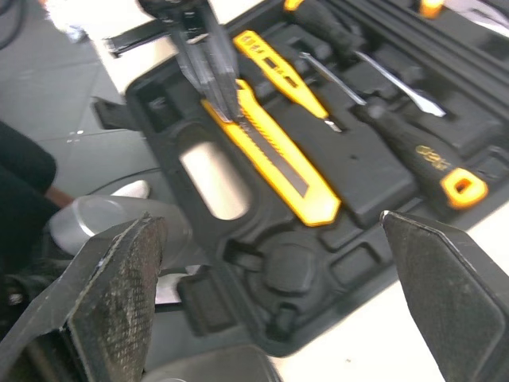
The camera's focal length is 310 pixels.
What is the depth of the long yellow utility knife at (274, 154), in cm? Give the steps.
True size: about 3.0 cm
Edges: (257, 169), (292, 140)
Size in the image = sqrt((292 - 257)^2 + (169 - 140)^2) = 45 px
Depth = focal length * true size / size in the image = 310 * 3.0 / 45 = 20.7 cm
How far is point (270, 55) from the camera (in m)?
0.243
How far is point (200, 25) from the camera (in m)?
0.221
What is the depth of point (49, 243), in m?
0.362
